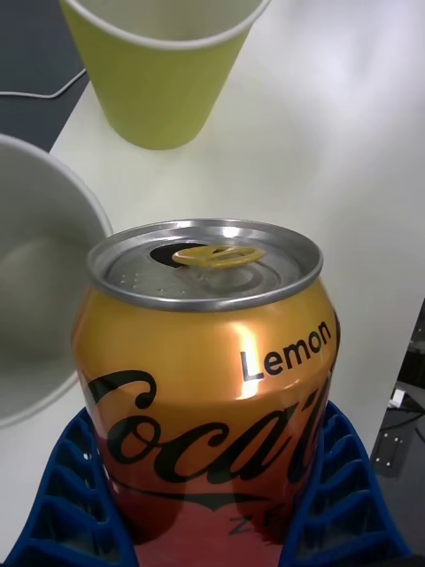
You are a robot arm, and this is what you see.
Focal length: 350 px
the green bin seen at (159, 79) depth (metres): 0.321
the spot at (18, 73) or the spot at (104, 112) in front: spot at (104, 112)
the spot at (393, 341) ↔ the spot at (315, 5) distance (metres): 0.579
